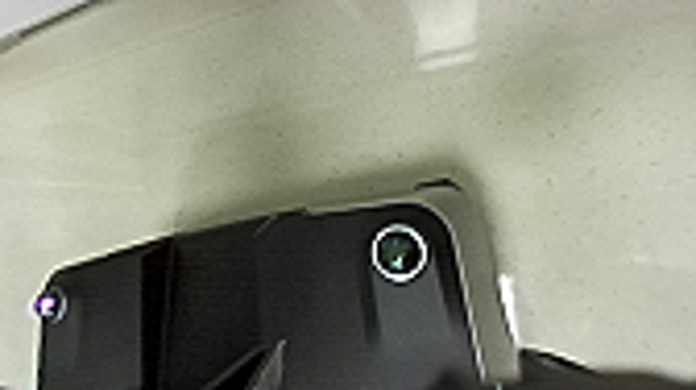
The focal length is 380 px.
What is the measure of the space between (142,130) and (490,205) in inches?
31.47

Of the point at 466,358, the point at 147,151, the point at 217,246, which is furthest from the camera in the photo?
the point at 147,151

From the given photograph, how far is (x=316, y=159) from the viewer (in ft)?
2.399

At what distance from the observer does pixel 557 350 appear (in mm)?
557

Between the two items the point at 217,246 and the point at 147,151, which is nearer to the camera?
the point at 217,246

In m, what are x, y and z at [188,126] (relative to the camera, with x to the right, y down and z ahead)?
(-0.361, -0.156, 0.853)

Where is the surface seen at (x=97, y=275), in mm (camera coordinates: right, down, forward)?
(-364, 118, 545)

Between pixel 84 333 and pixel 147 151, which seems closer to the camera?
pixel 84 333

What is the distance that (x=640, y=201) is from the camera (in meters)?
0.532

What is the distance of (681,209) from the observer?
0.516m

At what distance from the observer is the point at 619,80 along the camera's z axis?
55.2 cm

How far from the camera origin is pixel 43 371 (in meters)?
0.549

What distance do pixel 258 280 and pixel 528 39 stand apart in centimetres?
54.9

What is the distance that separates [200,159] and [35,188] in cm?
57.5

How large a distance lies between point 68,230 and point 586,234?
1158mm

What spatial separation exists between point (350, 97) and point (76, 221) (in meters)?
0.791

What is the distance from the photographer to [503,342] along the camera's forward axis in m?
0.384

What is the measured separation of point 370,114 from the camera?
0.694 meters

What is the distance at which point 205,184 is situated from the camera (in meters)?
0.828

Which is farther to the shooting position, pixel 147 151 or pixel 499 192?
pixel 147 151

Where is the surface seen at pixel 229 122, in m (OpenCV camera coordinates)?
(-0.255, -0.158, 0.815)

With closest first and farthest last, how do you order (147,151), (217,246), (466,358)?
1. (466,358)
2. (217,246)
3. (147,151)

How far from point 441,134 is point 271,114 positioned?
35.1cm
